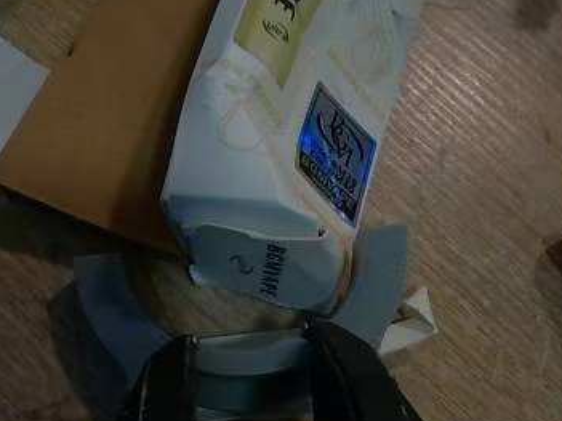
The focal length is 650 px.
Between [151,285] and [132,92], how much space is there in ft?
0.138

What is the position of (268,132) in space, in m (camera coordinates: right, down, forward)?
(-0.003, -0.013, 0.112)

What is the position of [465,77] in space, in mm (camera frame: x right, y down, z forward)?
(44, -32, 168)

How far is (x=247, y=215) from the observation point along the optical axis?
10.7cm

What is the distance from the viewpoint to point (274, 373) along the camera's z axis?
10.8 centimetres

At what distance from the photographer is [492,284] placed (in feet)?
0.485

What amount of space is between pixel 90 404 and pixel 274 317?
0.041 meters

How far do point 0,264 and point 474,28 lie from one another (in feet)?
0.421

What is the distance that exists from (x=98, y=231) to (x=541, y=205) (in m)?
0.101

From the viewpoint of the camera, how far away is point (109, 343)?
110 millimetres

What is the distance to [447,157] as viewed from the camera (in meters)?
0.157

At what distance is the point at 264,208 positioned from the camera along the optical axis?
0.351 ft

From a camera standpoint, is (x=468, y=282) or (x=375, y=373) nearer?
(x=375, y=373)

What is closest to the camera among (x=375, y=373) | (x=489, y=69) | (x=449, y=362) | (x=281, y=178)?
(x=375, y=373)

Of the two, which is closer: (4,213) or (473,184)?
(4,213)

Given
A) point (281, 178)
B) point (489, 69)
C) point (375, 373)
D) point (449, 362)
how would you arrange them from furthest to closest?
point (489, 69) > point (449, 362) > point (281, 178) > point (375, 373)

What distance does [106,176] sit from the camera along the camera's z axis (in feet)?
0.426

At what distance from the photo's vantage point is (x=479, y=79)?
16.9 centimetres

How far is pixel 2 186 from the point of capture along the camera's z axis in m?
0.130

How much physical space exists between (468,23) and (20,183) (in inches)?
4.61

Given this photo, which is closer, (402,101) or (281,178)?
(281,178)

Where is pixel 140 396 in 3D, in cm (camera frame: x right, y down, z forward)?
(-1.9, 2.5, 8.4)

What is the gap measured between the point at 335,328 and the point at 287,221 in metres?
0.019
